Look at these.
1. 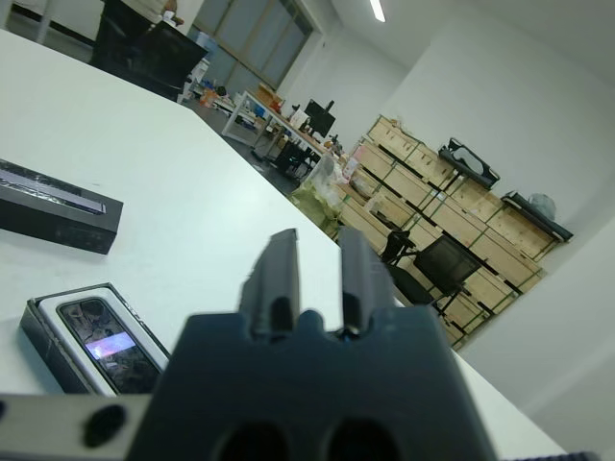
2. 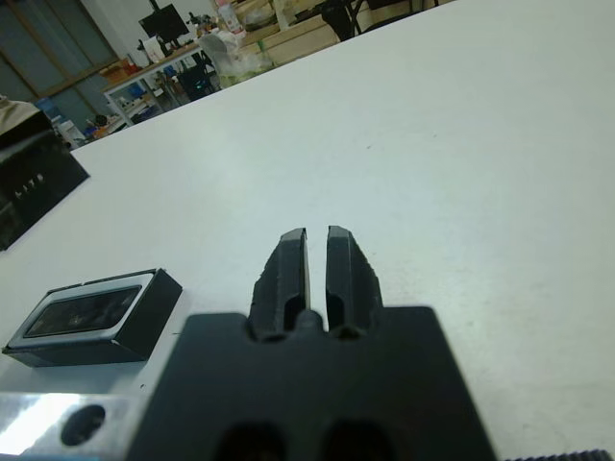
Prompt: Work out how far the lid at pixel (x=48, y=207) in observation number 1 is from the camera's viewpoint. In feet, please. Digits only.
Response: 0.7

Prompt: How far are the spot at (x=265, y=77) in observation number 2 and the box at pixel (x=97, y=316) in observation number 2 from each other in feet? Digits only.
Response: 1.7

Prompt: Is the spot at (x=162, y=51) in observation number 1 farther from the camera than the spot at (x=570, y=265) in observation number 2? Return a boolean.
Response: true

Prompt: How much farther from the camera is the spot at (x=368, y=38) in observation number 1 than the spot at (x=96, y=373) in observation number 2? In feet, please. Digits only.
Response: 13.7

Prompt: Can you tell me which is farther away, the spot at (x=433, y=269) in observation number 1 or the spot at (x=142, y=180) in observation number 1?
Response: spot at (x=433, y=269) in observation number 1

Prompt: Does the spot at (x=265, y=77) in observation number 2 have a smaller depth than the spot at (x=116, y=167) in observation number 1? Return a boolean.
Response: false

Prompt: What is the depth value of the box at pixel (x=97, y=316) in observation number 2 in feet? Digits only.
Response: 0.5

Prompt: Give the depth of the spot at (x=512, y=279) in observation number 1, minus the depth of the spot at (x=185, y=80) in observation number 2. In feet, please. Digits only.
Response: -3.2

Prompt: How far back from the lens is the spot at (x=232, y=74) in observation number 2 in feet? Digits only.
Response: 7.3

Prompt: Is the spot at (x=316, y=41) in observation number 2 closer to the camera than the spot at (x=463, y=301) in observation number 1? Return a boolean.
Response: true

